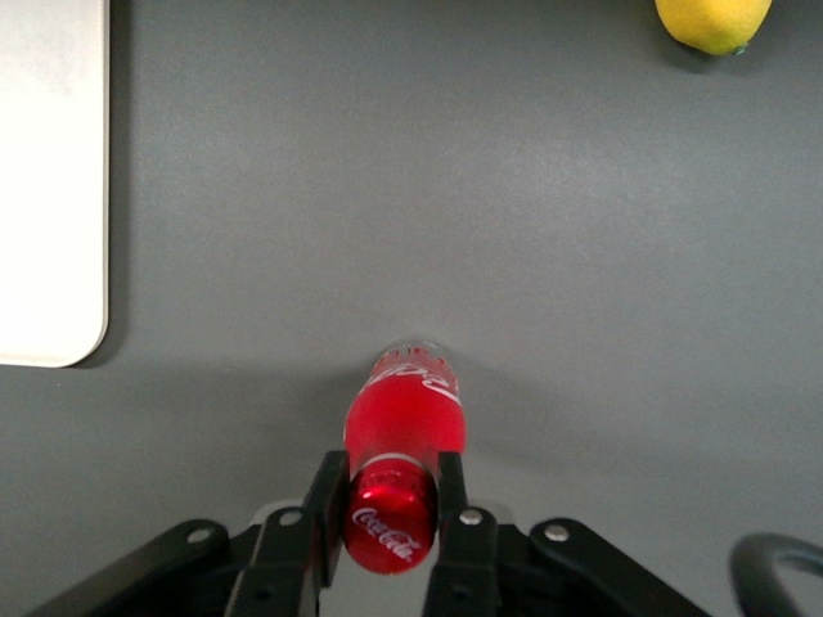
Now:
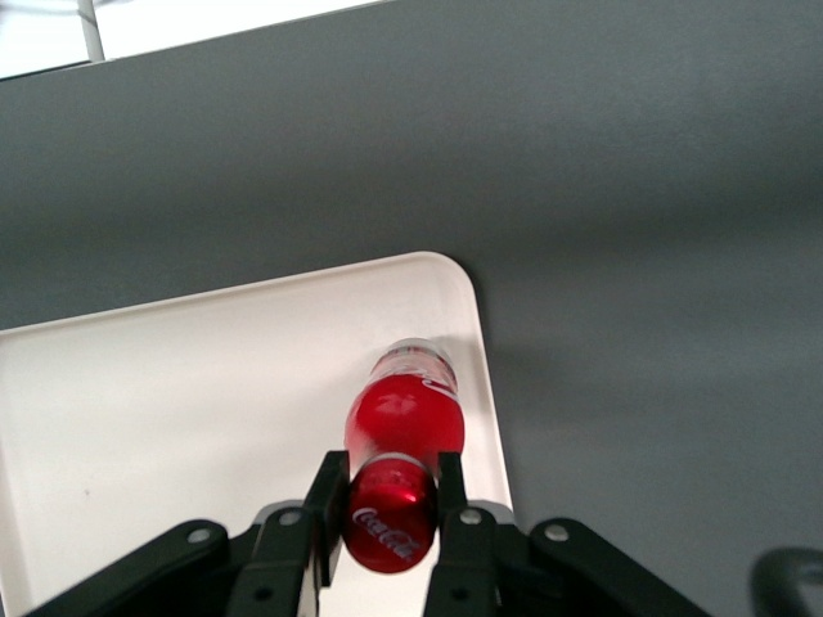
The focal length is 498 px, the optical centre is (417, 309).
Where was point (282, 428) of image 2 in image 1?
out of view
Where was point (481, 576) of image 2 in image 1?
on the gripper
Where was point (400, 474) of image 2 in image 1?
moved
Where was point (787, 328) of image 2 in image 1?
[442, 116]
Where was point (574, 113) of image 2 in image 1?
out of view
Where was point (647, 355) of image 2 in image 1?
[286, 110]
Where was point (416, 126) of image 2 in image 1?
out of view
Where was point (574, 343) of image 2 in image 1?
[211, 79]
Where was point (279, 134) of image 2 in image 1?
out of view
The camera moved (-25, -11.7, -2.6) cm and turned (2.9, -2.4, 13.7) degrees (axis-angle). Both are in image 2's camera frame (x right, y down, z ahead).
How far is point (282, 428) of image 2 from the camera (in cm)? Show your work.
In image 1: out of view, so can't triangulate
Depth ≈ 35.0 cm
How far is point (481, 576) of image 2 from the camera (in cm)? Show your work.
In image 1: it moves with the camera, so can't triangulate
Depth ≈ 8.3 cm
